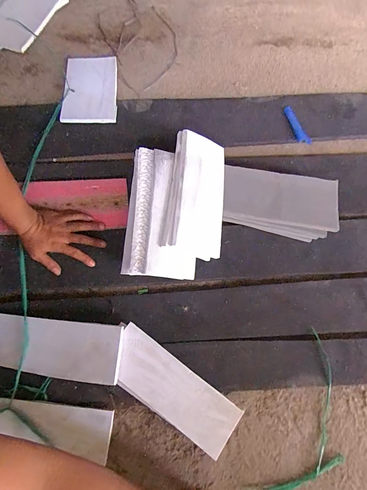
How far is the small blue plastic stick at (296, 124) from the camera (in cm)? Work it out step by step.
Opposite edges: (285, 106), (309, 144)
Physical size ≈ 12.5 cm
Size in the image = √((309 − 285)² + (144 − 106)²) = 45 px
Focal length ≈ 280 px
Depth = focal length × physical size / size in the image = 280 × 12.5 / 45 = 77.8 cm
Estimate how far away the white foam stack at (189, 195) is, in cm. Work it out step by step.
Opposite edges: (207, 138), (190, 254)
Physical size ≈ 26.5 cm
Size in the image = √((207 − 190)² + (254 − 138)²) = 117 px
Depth = focal length × physical size / size in the image = 280 × 26.5 / 117 = 63.4 cm
